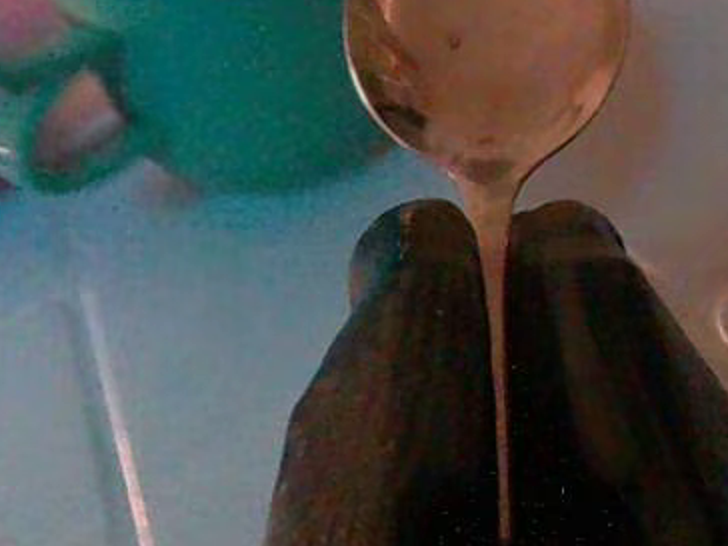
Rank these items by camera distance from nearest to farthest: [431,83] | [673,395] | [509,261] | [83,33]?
[673,395]
[509,261]
[431,83]
[83,33]

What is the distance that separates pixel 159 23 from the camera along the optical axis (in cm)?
14.4

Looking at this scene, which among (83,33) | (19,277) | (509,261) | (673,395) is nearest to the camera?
(673,395)

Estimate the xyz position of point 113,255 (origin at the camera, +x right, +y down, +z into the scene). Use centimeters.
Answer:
(-5.7, -0.4, 18.5)

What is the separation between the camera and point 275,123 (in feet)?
0.535

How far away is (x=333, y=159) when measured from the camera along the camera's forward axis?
0.576 feet

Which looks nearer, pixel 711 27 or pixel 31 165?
pixel 31 165

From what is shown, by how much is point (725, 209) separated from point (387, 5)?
0.084 m

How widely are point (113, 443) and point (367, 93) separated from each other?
0.080 metres

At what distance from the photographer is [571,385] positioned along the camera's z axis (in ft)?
0.214

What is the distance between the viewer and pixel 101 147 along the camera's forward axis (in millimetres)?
165

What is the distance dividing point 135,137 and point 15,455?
64 mm

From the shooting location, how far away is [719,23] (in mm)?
199

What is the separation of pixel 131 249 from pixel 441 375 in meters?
0.133

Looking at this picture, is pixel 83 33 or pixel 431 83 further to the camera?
pixel 83 33

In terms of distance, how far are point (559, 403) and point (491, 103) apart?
0.055m

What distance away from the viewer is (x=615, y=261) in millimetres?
79

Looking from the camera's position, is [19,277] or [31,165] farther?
[19,277]

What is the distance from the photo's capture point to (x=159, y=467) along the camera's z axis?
143mm

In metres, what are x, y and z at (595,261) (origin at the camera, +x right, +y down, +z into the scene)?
(0.022, -0.001, 0.078)

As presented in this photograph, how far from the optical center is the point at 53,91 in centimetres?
14.9

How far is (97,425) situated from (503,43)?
100 millimetres

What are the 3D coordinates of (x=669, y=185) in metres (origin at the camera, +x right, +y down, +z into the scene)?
(0.062, -0.018, 0.161)
